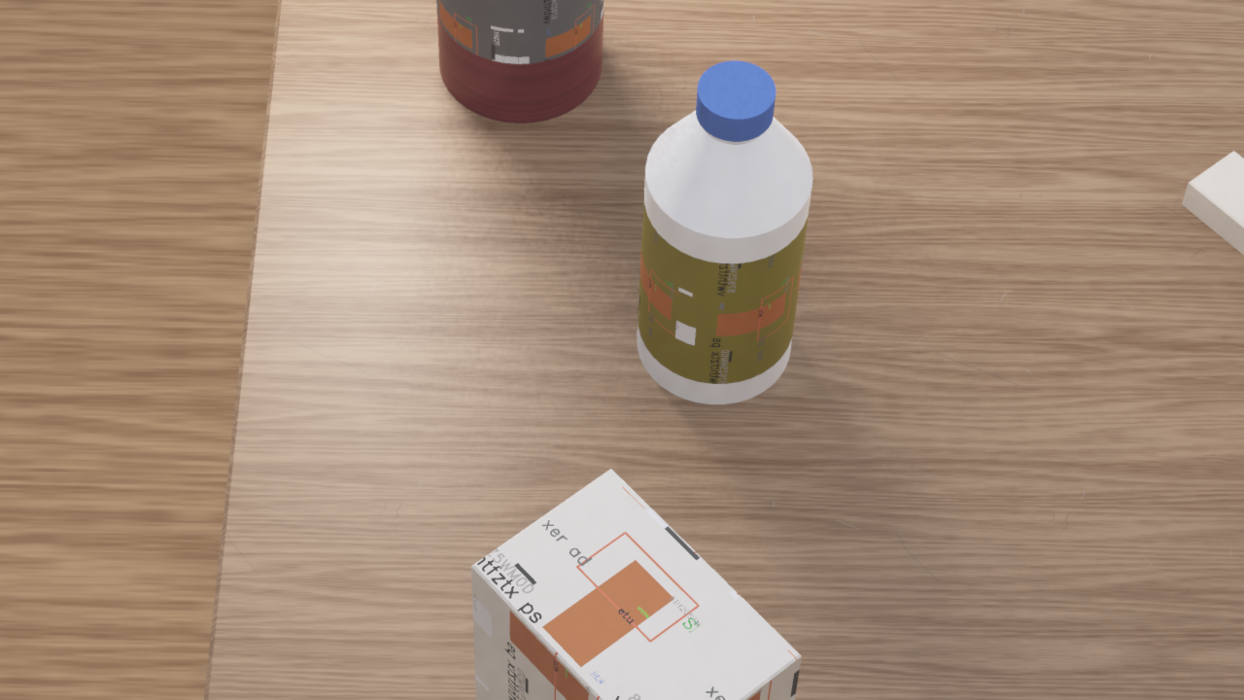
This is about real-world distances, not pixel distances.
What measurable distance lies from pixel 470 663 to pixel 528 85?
0.28 metres

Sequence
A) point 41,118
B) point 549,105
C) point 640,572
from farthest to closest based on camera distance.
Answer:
point 41,118 → point 549,105 → point 640,572

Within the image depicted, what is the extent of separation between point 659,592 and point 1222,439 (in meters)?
0.35

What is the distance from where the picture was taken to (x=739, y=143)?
101.2 cm

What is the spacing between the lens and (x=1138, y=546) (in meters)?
1.08

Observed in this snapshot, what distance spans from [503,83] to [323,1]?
0.387 feet

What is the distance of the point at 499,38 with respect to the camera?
3.816 feet

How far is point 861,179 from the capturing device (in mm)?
1193

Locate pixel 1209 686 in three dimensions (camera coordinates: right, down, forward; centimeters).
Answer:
(23.2, 13.3, 104.1)

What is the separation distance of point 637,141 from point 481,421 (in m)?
0.17

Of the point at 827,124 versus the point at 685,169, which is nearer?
the point at 685,169

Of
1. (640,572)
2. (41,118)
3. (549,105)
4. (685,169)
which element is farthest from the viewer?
(41,118)

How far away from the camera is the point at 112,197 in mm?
2037

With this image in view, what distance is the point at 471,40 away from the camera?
3.844 ft

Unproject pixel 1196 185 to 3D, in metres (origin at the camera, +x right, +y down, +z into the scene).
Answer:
(0.256, -0.073, 1.174)

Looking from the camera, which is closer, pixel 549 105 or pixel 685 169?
pixel 685 169

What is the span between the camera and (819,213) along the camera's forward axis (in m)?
1.18

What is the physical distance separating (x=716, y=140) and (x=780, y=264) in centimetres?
6.6

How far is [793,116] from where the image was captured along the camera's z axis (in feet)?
3.98

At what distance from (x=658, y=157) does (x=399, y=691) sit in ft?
0.76

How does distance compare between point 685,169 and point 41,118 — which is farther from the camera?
point 41,118

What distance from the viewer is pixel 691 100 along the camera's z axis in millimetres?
1218

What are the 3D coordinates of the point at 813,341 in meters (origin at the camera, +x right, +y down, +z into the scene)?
(0.083, -0.004, 1.137)
